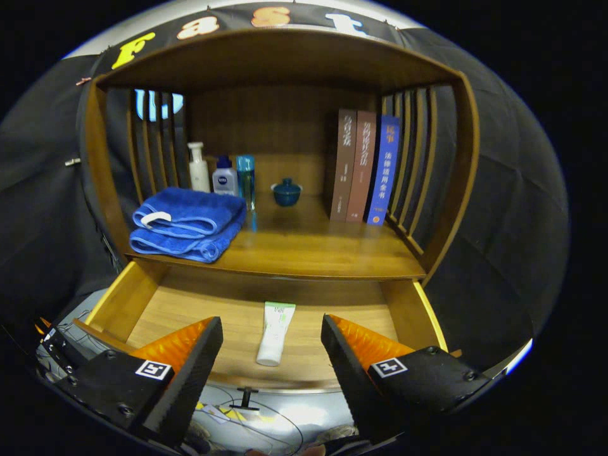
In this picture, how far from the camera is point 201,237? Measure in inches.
It's 11.3 in away.

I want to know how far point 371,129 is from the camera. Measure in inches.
The camera is 13.2 in from point 371,129.

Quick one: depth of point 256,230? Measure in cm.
The camera is 38.5 cm from point 256,230.

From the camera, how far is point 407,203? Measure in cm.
Roughly 37.7 cm from the viewpoint.

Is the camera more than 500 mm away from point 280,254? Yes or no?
no

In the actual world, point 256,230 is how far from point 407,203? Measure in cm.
They're about 30.3 cm apart.

